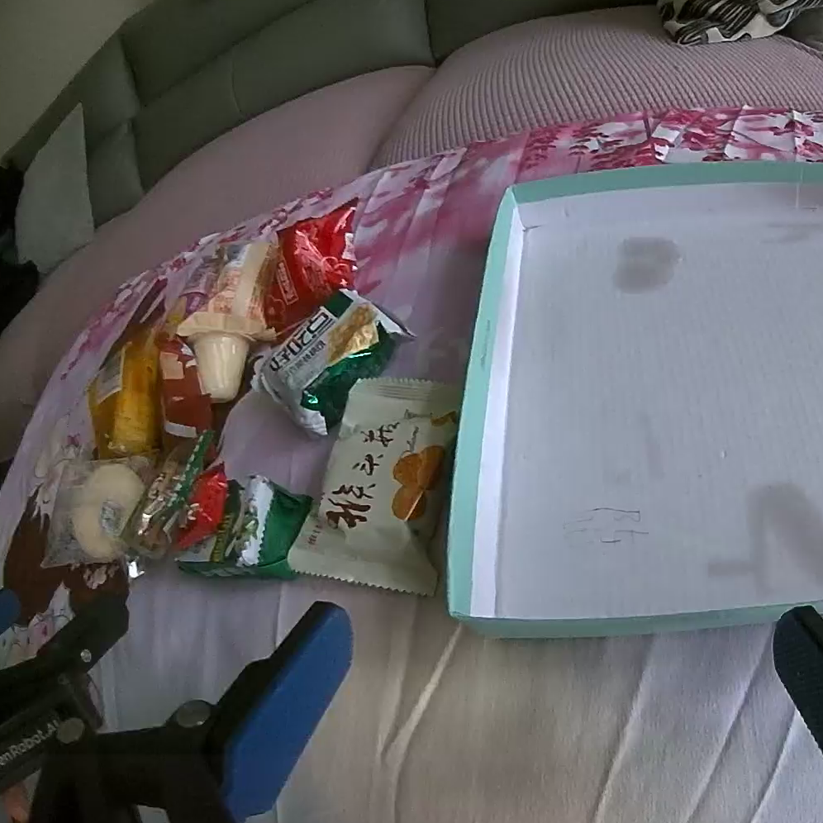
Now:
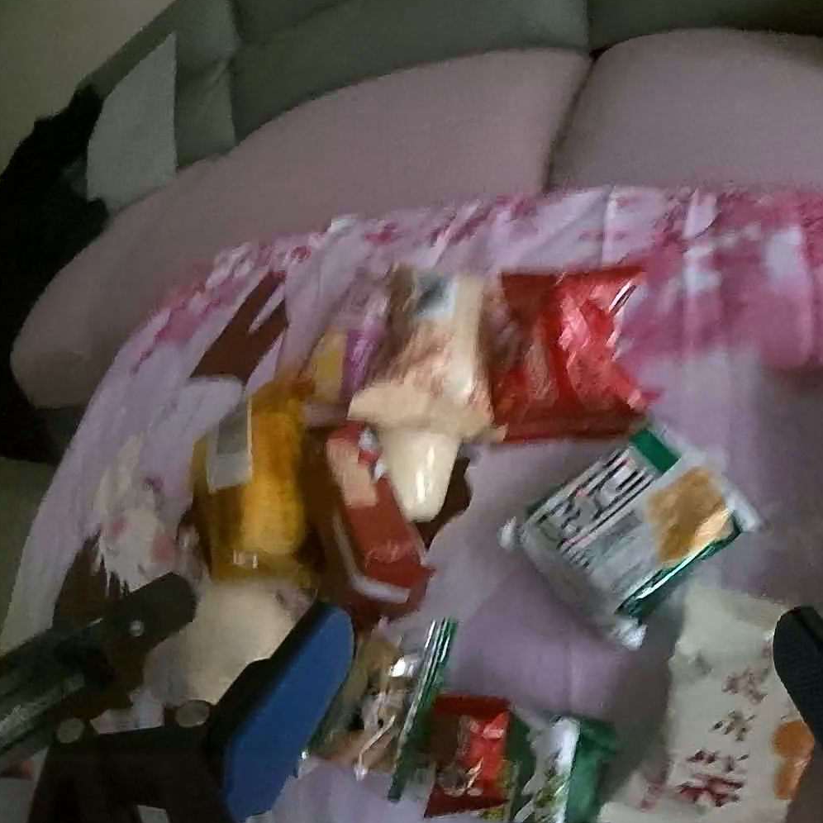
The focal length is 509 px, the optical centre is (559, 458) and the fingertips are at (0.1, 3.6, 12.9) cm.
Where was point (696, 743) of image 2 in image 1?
[340, 481]
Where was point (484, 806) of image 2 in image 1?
[200, 532]
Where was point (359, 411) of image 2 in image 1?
[181, 332]
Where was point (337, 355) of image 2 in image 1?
[181, 311]
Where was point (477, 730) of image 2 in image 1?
[203, 483]
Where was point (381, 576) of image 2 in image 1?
[178, 417]
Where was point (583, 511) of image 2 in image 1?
[292, 350]
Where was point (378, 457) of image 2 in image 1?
[191, 357]
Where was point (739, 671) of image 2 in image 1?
[377, 427]
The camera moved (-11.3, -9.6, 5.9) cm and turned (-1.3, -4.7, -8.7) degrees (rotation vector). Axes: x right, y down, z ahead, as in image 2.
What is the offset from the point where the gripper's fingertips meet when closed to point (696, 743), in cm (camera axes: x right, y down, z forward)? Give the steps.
Same point in image 1: (340, 481)
Lens distortion: too large to triangulate
Estimated depth: about 13.6 cm
Right of the camera: about 4.2 cm
Down from the camera: about 8.8 cm
Offset = (right, down, depth) - fingertips = (4.2, 8.8, 13.6) - (0.1, 3.6, 12.9) = (4.1, 5.2, 0.7) cm
Would the fingertips close on that exact spot? no
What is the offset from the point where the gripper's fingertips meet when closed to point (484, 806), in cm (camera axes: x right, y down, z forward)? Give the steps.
Same point in image 1: (200, 532)
Lens distortion: too large to triangulate
Estimated depth: about 12.1 cm
Right of the camera: about -2.2 cm
Down from the camera: about 10.1 cm
Offset = (right, down, depth) - fingertips = (-2.2, 10.1, 12.1) - (0.1, 3.6, 12.9) = (-2.3, 6.5, -0.8) cm
Would the fingertips close on that exact spot? no
